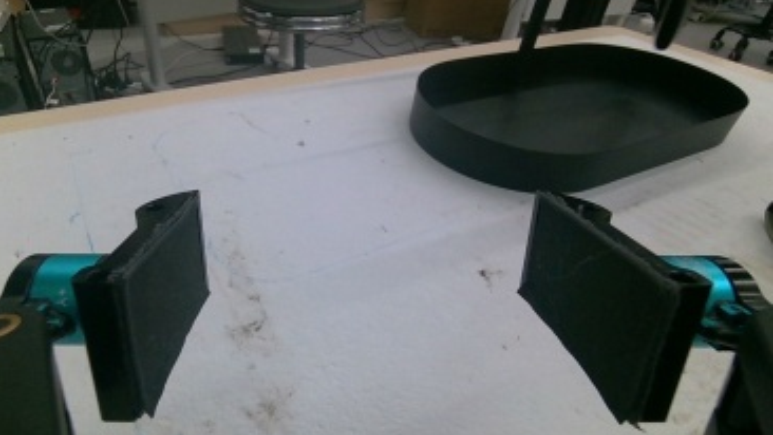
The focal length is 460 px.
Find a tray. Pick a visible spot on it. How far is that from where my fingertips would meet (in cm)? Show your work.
Where the fingertips would meet: pixel (364, 246), depth ≈ 11.4 cm
Tray: pixel (575, 161), depth ≈ 29.1 cm
Forward = object depth - fingertip depth = 29.1 - 11.4 = 17.7 cm
Right of the fingertips ≈ 15.0 cm
Down from the fingertips ≈ -4.2 cm
Total distance = sqrt(forward^2 + right^2 + down^2) = sqrt(17.7^2 + 15.0^2 + (-4.2)^2) = 23.6 cm
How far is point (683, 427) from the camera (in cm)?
18.0
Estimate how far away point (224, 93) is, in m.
0.410
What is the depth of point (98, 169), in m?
0.301
